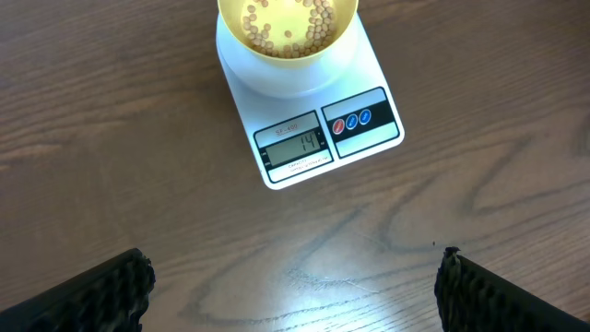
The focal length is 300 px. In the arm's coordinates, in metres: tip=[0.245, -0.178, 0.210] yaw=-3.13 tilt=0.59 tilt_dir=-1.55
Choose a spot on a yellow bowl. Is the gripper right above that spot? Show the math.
Yellow bowl: pixel (286, 14)
Where the gripper would land: (296, 227)
Gap right in the image ≈ -0.013 m
Gap up in the image ≈ 0.208 m
Image right, in the arm's axes = (cos(yaw), sin(yaw)) = (cos(-3.13), sin(-3.13)) = (-1.000, -0.012)
Image up, in the arm's axes = (-sin(yaw), cos(yaw)) = (0.012, -1.000)
Move = gap right × image right + gap up × image up = -0.013 × (-1.000, -0.012) + 0.208 × (0.012, -1.000) = (0.015, -0.208) m
New position = tip + move = (0.245, -0.178) + (0.015, -0.208) = (0.260, -0.386) m
Distance to move = √(0.015² + (-0.208)²) = 0.209 m
Lined up (within 0.02 m)? 0.209 ≥ 0.02, so no
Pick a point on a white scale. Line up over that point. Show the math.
White scale: pixel (318, 111)
Where the gripper would land: (296, 227)
Gap right in the image ≈ 0.021 m
Gap up in the image ≈ 0.117 m
Image right, in the arm's axes = (cos(yaw), sin(yaw)) = (cos(-3.13), sin(-3.13)) = (-1.000, -0.012)
Image up, in the arm's axes = (-sin(yaw), cos(yaw)) = (0.012, -1.000)
Move = gap right × image right + gap up × image up = 0.021 × (-1.000, -0.012) + 0.117 × (0.012, -1.000) = (-0.020, -0.117) m
New position = tip + move = (0.245, -0.178) + (-0.020, -0.117) = (0.225, -0.295) m
Distance to move = √((-0.020)² + (-0.117)²) = 0.119 m
Lined up to begin with (within 0.02 m)? 0.119 ≥ 0.02, so no
